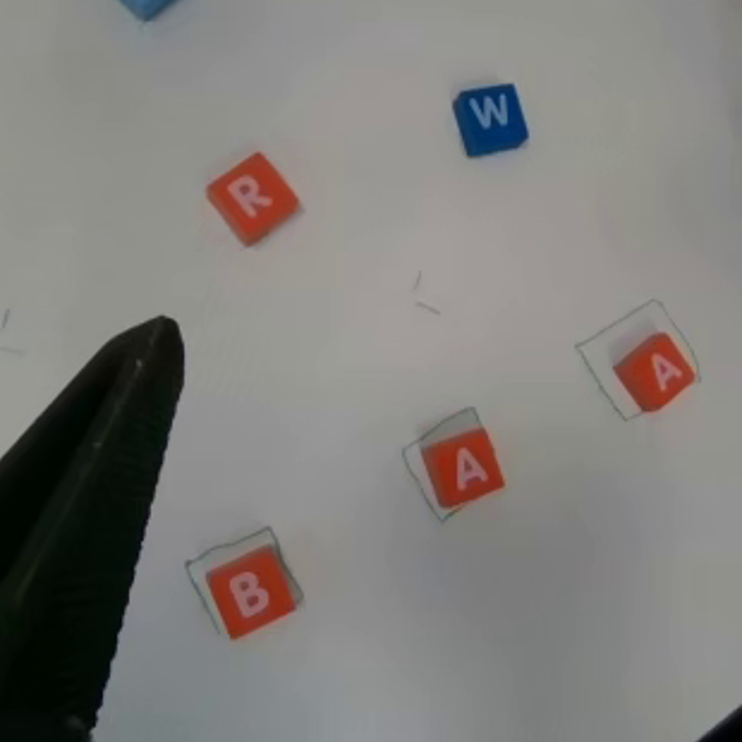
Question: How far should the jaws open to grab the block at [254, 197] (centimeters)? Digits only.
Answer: 3.1

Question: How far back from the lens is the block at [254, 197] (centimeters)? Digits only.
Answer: 34.6

